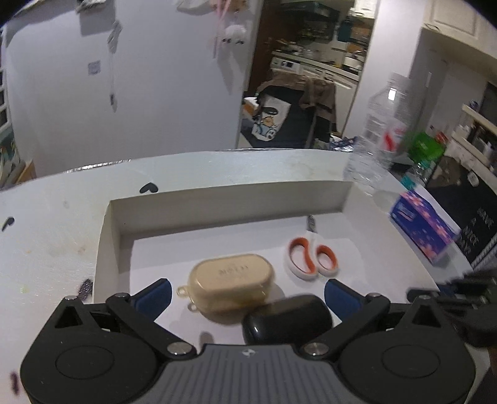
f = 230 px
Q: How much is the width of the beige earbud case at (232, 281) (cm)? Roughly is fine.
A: roughly 4 cm
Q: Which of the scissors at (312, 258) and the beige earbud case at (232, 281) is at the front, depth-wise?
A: the beige earbud case
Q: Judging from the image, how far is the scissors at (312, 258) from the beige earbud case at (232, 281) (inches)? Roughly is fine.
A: roughly 4 in
